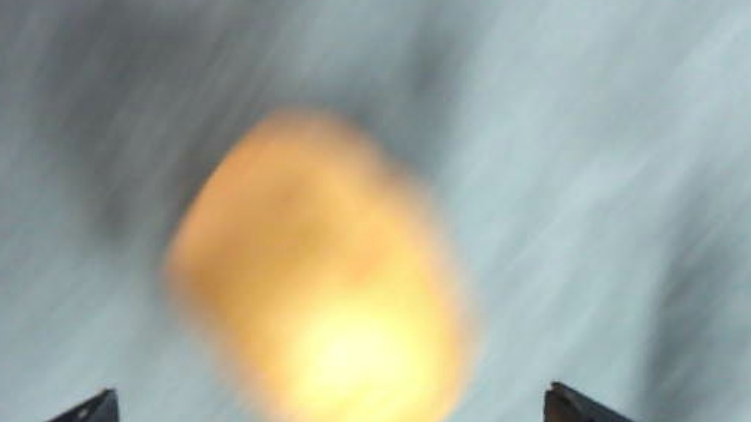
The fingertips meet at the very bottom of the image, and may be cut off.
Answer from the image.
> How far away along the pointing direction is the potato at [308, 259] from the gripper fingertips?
About 2.7 cm.
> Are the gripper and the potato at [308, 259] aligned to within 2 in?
yes
